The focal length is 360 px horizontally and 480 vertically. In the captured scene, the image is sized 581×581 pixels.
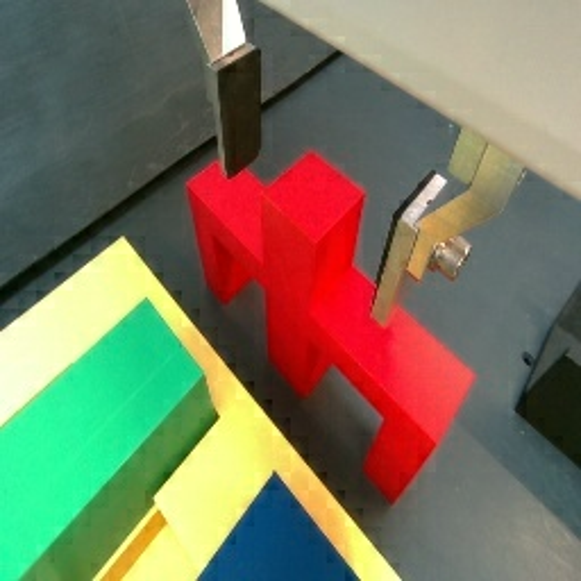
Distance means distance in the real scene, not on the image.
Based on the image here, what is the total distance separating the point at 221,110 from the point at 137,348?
7.1 centimetres

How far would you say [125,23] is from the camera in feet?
0.889

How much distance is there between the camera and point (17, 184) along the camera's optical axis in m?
0.236

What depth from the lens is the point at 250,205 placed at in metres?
0.187

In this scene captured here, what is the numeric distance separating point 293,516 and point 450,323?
0.565 ft

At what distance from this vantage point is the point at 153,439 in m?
0.118

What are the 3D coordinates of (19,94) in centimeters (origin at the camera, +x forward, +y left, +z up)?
(23.6, 17.7, 10.0)

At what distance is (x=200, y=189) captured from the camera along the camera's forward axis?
192 millimetres

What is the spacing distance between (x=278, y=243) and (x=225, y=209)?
0.048 meters

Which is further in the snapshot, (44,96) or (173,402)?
(44,96)

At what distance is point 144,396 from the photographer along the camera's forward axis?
0.398 ft

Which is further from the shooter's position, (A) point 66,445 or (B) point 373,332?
(B) point 373,332

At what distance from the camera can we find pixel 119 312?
0.169m

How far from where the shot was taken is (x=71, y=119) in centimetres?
25.2

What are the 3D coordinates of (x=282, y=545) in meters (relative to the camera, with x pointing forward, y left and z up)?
(0.100, 0.000, -0.054)

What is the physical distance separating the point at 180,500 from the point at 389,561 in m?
0.105

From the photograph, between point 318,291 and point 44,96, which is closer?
point 318,291

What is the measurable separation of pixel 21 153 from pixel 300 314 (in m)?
0.213

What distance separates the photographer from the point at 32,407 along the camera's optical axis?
11.8 cm

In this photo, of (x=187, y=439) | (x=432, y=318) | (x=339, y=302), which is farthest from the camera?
(x=432, y=318)

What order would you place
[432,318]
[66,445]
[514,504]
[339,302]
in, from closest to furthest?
[66,445]
[339,302]
[514,504]
[432,318]

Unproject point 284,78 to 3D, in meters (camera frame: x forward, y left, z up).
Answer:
(0.353, -0.001, 0.161)

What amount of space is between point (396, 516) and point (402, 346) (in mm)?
75
